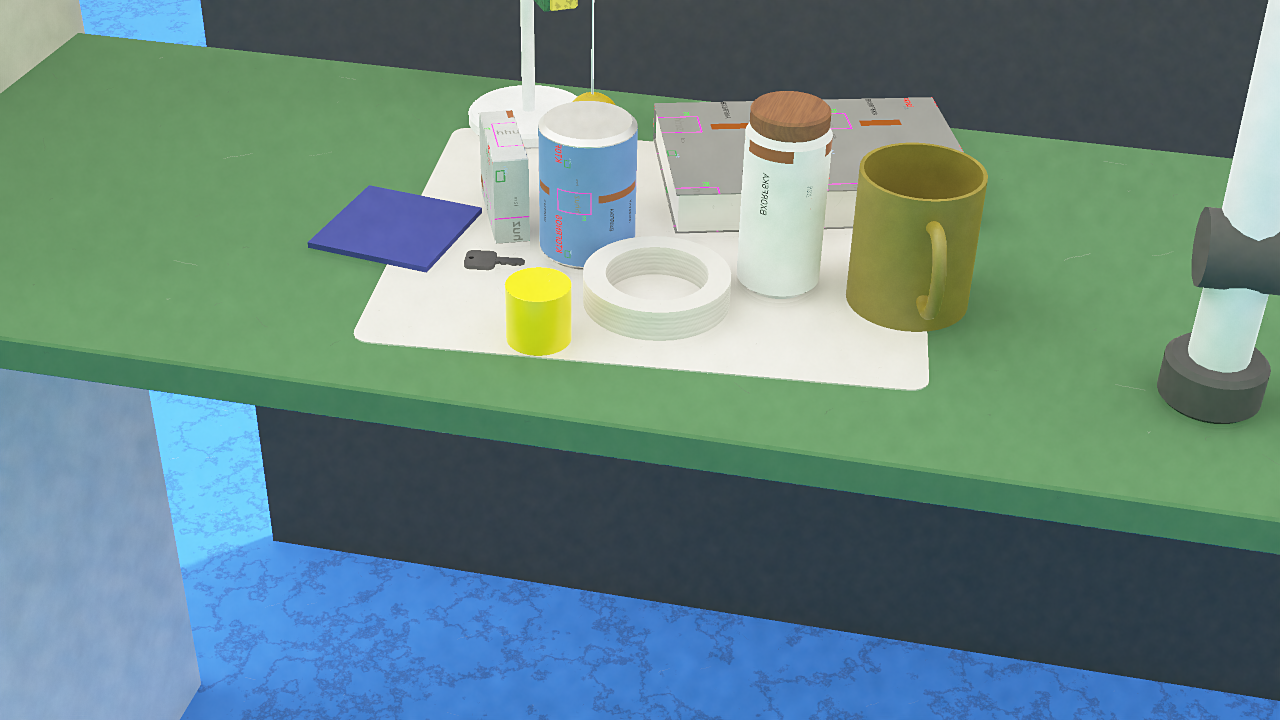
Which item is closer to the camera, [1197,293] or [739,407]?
[739,407]

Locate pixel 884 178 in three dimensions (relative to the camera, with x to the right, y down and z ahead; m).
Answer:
(0.181, -0.134, 1.205)

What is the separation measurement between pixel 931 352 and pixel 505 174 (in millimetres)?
348

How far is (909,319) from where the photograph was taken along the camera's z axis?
1.177 meters

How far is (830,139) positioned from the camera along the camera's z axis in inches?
45.60

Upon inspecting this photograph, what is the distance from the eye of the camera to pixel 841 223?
1.306 m

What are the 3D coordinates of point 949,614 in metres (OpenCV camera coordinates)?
(0.412, 0.339, 2.170)

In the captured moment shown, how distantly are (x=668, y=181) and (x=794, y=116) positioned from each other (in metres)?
0.220

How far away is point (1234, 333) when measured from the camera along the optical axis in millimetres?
1070

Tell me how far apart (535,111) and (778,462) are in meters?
0.505

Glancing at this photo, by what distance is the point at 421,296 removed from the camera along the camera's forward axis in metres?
1.208

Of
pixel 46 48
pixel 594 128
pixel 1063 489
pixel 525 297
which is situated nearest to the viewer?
pixel 1063 489

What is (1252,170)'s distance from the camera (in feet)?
3.336

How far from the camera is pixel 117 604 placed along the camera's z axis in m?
1.852

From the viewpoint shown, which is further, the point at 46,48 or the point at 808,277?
the point at 46,48

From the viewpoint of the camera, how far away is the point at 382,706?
6.862ft

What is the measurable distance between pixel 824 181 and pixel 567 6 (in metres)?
0.465
